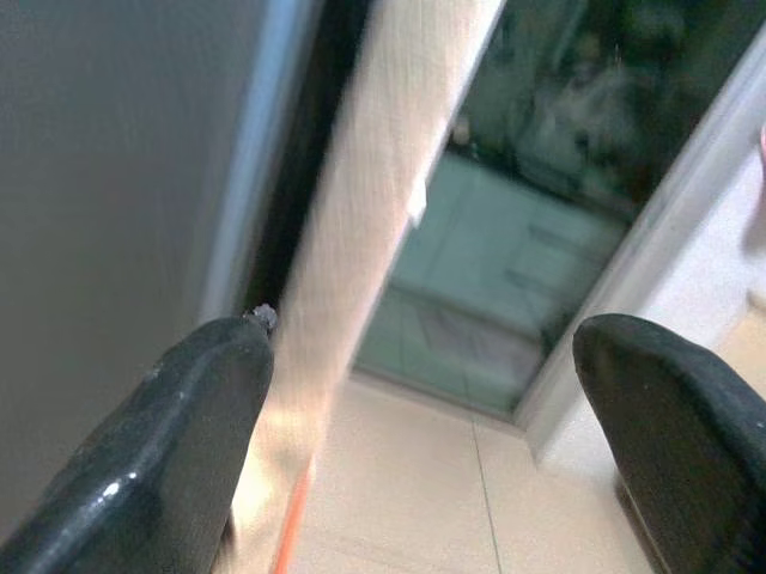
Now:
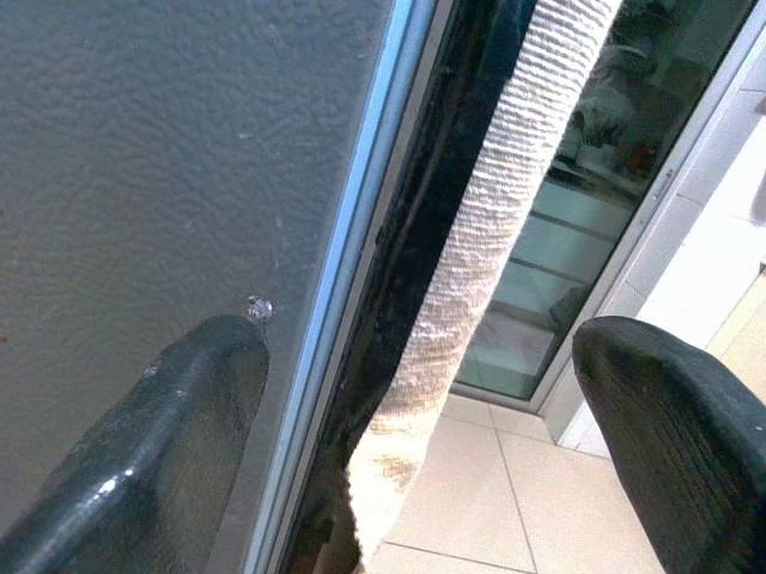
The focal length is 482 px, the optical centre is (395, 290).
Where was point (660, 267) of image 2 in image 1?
[648, 291]
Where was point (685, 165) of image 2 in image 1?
[678, 194]
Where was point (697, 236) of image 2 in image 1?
[687, 262]
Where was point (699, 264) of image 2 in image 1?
[688, 291]
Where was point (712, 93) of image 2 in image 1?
[709, 123]
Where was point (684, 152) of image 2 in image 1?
[678, 179]
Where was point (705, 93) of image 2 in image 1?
[702, 123]
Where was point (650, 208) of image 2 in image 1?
[642, 232]
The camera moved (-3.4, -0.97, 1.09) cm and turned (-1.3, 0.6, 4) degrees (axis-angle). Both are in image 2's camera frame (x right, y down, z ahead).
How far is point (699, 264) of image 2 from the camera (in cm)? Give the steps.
Same point in image 1: (688, 291)
Lens distortion: small
With the camera's turn undone = (688, 291) rotated by (1.3, -0.6, -4) degrees = (680, 260)
Shift in x = 680 - 699 = -19 px
Pixels from centre = 680 - 395 = 285 px
Depth = (focal length · move right - pixels from centre · move ahead) / shift = (482 · (-3.4) - 285 · 1.09) / (-19) = (-1638.8 - 310.65) / (-19) = -1949.45 / (-19) = 102.6 cm
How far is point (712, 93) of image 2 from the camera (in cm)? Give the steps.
Same point in image 1: (709, 123)
Lens distortion: small
With the camera's turn undone = (709, 123) rotated by (1.3, -0.6, -4) degrees = (692, 90)
Shift in x = 692 - 712 = -20 px
Pixels from centre = 692 - 395 = 297 px
Depth = (focal length · move right - pixels from centre · move ahead) / shift = (482 · (-3.4) - 297 · 1.09) / (-20) = (-1638.8 - 323.73) / (-20) = -1962.53 / (-20) = 98.1 cm
